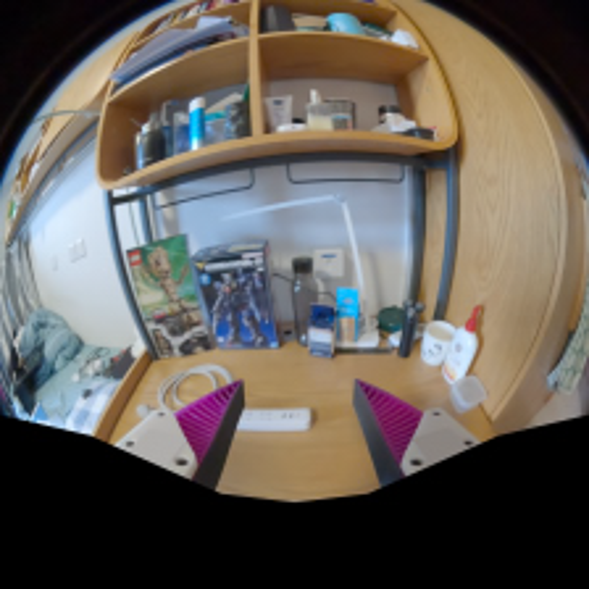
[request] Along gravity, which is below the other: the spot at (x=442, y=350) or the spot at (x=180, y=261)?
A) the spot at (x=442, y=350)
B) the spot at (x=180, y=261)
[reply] A
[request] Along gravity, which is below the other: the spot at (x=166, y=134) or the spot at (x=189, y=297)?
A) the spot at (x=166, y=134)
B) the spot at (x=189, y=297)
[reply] B
